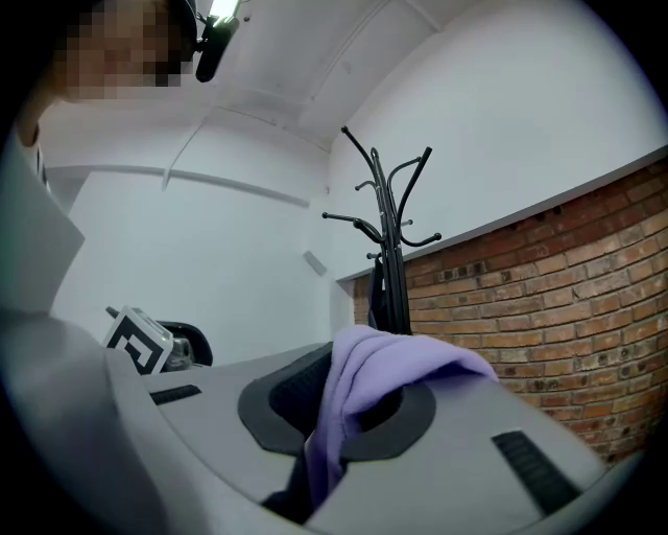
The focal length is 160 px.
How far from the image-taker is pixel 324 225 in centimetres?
129.2

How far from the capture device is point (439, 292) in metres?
0.646

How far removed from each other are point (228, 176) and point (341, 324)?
57.86 inches

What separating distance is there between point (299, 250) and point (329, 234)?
0.928 feet

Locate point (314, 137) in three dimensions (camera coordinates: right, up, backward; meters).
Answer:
(-0.288, 1.491, -1.499)

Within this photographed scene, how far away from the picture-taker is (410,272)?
0.801 metres

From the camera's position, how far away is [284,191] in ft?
3.991

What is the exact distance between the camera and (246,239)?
102.2 cm

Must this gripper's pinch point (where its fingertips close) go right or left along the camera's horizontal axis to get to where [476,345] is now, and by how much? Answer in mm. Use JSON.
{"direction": "right", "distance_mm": 542}

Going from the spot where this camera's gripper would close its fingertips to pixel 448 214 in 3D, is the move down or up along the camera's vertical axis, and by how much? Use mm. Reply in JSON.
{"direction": "up", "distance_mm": 249}

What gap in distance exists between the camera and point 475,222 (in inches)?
16.56

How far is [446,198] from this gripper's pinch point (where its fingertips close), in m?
0.663

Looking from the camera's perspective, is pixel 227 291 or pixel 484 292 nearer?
pixel 484 292

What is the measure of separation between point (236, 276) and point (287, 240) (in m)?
0.457

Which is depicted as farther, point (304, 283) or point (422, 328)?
point (304, 283)

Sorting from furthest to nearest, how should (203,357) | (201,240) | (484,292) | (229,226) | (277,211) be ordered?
(277,211) > (229,226) > (201,240) > (484,292) > (203,357)

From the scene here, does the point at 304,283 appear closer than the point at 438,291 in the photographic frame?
No

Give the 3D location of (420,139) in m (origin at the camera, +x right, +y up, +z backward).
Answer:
(0.402, 0.640, -0.610)

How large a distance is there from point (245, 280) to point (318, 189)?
103.5 cm

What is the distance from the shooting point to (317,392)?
82 millimetres

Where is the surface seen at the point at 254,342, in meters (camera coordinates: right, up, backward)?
(-0.541, -0.474, -0.871)

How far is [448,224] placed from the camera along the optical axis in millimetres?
506

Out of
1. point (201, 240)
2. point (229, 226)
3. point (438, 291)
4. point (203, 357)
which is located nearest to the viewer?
point (203, 357)

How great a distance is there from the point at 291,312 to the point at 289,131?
73.60 inches

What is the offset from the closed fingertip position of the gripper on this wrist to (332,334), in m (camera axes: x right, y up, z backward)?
(-0.044, -0.418, -0.939)

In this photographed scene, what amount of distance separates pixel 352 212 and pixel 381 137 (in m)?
0.565

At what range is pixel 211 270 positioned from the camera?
85.1 cm
